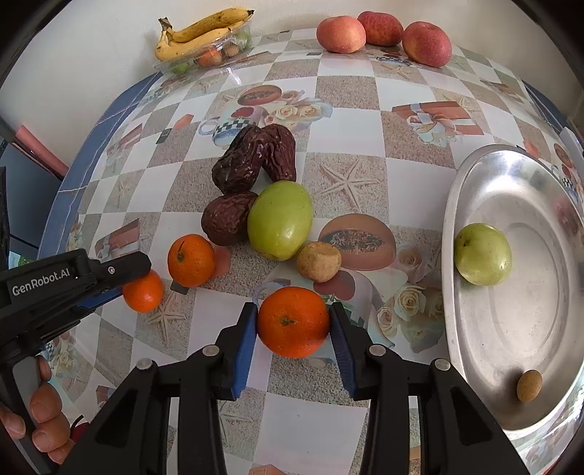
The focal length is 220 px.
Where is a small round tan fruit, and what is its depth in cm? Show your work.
Position in the image: (318, 261)
Edge pixels: (299, 251), (338, 270)
Span in the image = √((338 − 299)² + (270 − 251)²) = 43 px
Actual span ≈ 2.4 cm
Depth = focal length × actual span ÷ span in the image = 220 × 2.4 ÷ 43 = 12.3 cm
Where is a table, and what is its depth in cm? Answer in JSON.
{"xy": [350, 91], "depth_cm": 18.0}
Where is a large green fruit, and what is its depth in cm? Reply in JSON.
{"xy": [280, 220], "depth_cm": 12.0}
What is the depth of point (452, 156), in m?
0.14
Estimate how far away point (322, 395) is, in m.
0.12
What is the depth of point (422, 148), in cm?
15.0
